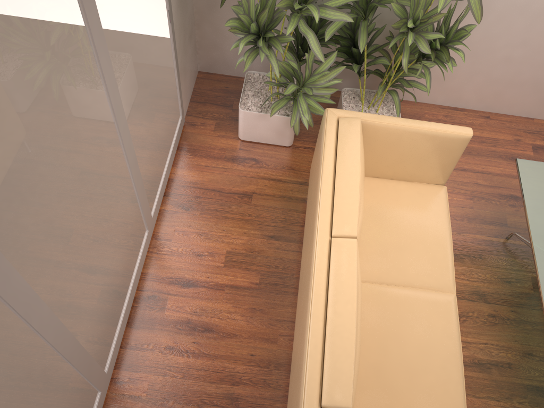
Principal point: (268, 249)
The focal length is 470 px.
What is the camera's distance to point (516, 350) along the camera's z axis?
114 inches

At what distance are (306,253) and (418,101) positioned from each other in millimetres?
2124

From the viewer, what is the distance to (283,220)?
10.7 feet

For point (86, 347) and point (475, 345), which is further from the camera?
point (475, 345)

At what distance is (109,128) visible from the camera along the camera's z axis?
6.90 feet

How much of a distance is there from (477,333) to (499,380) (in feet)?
0.98

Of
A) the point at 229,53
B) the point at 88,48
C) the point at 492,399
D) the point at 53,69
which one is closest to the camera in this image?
the point at 53,69

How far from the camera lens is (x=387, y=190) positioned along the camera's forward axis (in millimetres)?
2929

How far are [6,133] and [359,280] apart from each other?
4.91ft

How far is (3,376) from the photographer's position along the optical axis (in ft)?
4.91

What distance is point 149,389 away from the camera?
2.63 m

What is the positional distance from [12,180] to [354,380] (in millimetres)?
1430

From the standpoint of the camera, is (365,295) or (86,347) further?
(365,295)

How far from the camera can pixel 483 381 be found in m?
2.79

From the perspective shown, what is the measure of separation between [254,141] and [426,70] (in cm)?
130

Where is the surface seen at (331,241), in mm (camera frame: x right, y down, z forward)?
(304, -39, 2278)

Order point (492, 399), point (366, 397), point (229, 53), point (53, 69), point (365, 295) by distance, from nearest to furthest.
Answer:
1. point (53, 69)
2. point (366, 397)
3. point (365, 295)
4. point (492, 399)
5. point (229, 53)

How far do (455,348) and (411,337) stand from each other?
0.23 m

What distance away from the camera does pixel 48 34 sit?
1478 mm

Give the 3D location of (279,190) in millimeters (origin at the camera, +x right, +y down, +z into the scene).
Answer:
(77, -426, 3382)

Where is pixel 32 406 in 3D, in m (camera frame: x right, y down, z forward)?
(-0.87, 0.58, 1.73)

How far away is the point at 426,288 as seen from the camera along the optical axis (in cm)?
262

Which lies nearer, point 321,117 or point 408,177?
point 408,177
